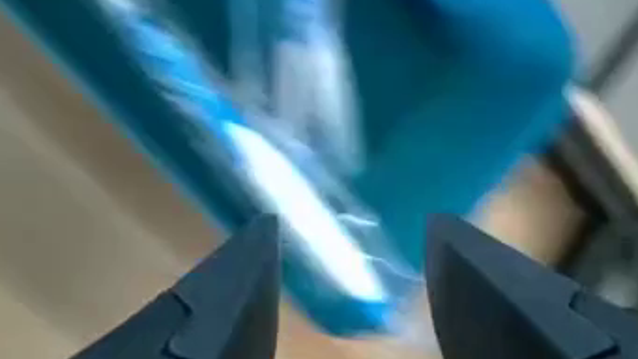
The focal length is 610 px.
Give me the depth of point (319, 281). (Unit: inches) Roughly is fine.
Roughly 6 inches

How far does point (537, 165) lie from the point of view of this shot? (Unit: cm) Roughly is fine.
Roughly 27 centimeters

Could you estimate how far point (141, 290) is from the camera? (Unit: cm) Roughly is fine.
Roughly 21 centimeters

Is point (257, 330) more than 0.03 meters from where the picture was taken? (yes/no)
Yes

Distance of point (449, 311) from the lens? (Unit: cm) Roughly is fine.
Roughly 9 centimeters

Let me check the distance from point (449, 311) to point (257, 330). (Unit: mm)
Roughly 31 millimeters

